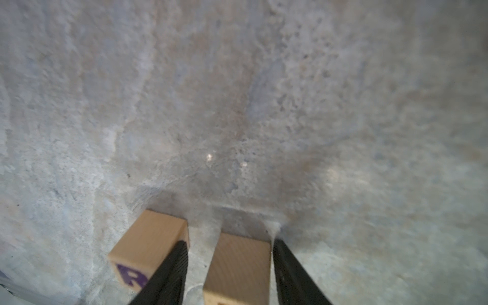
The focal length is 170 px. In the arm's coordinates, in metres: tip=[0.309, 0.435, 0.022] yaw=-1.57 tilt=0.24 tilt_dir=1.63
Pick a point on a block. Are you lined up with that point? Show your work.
Block: pixel (146, 244)
Where the gripper would land: (234, 249)
Offset right in the image: about -0.044 m
Offset up in the image: about 0.009 m
Image right, in the arm's axes = (cos(yaw), sin(yaw)) = (cos(-1.57), sin(-1.57)) = (0.001, -1.000)
Image up, in the arm's axes = (-sin(yaw), cos(yaw)) = (1.000, 0.001)
Move = offset right * image right + offset up * image up = -0.044 * (0.001, -1.000) + 0.009 * (1.000, 0.001) = (0.009, 0.044) m
Goal = tip + move = (0.309, 0.435) + (0.009, 0.044) = (0.318, 0.479) m
Distance to move = sqrt(0.009^2 + 0.044^2) = 0.045 m
Lined up (within 0.02 m)? 0.045 >= 0.02, so no
